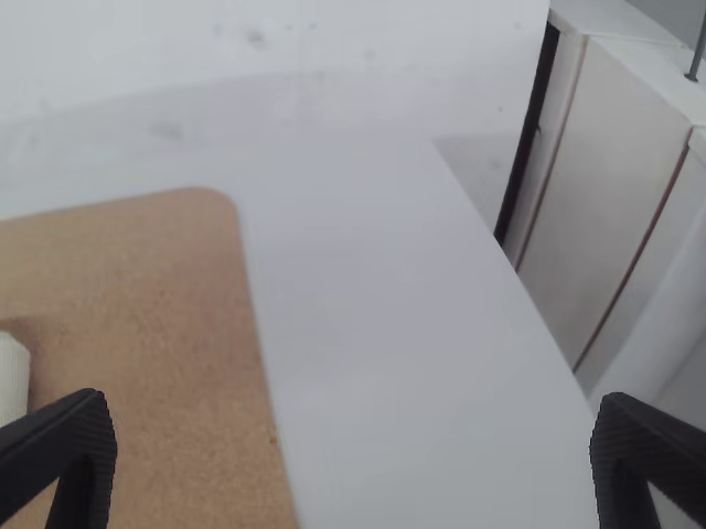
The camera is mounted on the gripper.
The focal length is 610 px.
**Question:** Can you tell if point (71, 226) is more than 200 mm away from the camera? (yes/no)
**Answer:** yes

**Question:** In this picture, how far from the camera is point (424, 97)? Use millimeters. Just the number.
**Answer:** 764

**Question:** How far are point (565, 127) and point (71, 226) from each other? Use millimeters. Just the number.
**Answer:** 715

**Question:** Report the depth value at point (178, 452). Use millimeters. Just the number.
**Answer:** 305

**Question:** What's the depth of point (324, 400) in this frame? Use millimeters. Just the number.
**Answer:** 336

